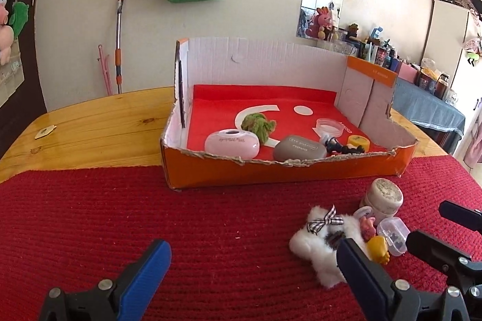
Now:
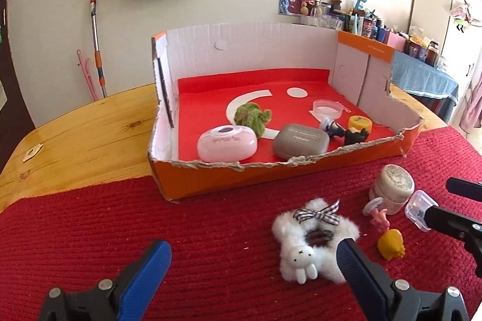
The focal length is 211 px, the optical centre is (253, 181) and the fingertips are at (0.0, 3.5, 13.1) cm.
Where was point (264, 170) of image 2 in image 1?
[261, 167]
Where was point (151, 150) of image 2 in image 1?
[164, 138]
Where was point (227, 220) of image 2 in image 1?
[223, 211]
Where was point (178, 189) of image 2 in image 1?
[183, 178]
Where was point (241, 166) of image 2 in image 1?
[242, 161]
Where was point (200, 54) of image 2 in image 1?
[218, 64]
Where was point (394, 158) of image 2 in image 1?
[389, 177]
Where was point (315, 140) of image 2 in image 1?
[313, 150]
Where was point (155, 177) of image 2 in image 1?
[163, 164]
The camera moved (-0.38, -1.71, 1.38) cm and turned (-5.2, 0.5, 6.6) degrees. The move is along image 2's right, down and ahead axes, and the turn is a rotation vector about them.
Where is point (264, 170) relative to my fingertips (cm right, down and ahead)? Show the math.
Match in image 1: (261, 167)
Lens distortion: small
With the camera's turn undone = (261, 167) rotated by (5.2, -0.5, -6.6) degrees = (256, 147)
Disparity in y = 147 − 170 = -23 px
Pixels from centre = 147 − 181 = -34 px
Depth = (focal length × move down − pixels from centre × move ahead) / disparity = (211 × (-1.71) − (-34) × 1.38) / (-23) = (-360.81 − (-46.92)) / (-23) = -313.89 / (-23) = 13.6 cm
Right of the camera = (x − centre x) × depth / focal length = (264 − 253) × 13.6 / 211 = 0.7 cm
Down from the camera = (y − centre y) × depth / focal length = (170 − 181) × 13.6 / 211 = -0.7 cm
From the fingertips = (right, down, depth) − fingertips = (0.7, -0.7, 13.6) − (0.0, 3.5, 13.1) = (0.7, -4.2, 0.5) cm
If I closed now, would that point be between the fingertips? no
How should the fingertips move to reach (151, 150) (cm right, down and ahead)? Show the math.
Match in image 1: (164, 138)
Lens distortion: large, but it mostly cancels out here
With the camera's turn undone = (164, 138) rotated by (5.2, -0.5, -6.6) degrees = (154, 128)
Disparity in y = 128 − 150 = -22 px
Pixels from centre = 128 − 181 = -53 px
Depth = (focal length × move down − pixels from centre × move ahead) / disparity = (211 × (-1.71) − (-53) × 1.38) / (-22) = (-360.81 − (-73.14)) / (-22) = -287.67 / (-22) = 13.1 cm
Right of the camera ≈ -6.9 cm
Down from the camera ≈ -2.1 cm
From the fingertips = (right, down, depth) − fingertips = (-6.9, -2.1, 13.1) − (0.0, 3.5, 13.1) = (-6.9, -5.6, 0.0) cm
If I closed now, would that point be between the fingertips? no
